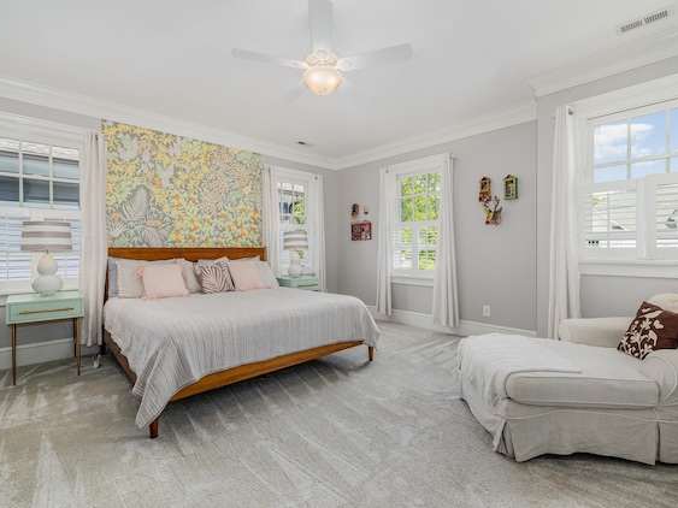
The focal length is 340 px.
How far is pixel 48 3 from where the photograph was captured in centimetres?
220

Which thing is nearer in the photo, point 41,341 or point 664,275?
point 664,275

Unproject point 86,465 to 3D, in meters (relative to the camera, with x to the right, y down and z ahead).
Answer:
(-1.31, 1.09, 1.76)

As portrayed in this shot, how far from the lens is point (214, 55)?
2792 millimetres

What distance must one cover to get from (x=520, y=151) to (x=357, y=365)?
301cm

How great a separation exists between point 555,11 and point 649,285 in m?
2.21

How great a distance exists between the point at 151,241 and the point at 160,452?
280cm

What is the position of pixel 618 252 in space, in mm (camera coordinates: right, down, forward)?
(2381, -14, 2932)

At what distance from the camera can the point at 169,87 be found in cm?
333

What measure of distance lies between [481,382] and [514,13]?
2.44 m

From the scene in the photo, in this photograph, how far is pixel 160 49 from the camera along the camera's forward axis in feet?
8.88

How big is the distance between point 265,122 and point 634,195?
381 cm

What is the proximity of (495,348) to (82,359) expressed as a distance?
3.85 meters

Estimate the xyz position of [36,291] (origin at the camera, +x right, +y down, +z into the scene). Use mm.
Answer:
(-2741, 345, 3093)

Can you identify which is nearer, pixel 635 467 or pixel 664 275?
pixel 635 467

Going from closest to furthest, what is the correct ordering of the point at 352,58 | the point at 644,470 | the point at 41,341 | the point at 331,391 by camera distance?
the point at 644,470 → the point at 352,58 → the point at 331,391 → the point at 41,341

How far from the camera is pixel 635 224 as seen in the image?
113 inches

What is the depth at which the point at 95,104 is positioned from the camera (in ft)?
11.8

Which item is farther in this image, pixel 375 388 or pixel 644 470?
pixel 375 388

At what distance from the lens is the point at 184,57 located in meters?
2.81

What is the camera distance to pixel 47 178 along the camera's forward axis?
343 cm

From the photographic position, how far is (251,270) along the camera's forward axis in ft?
13.7

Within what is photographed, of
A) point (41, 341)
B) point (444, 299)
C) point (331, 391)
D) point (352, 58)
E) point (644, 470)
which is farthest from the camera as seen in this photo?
point (444, 299)
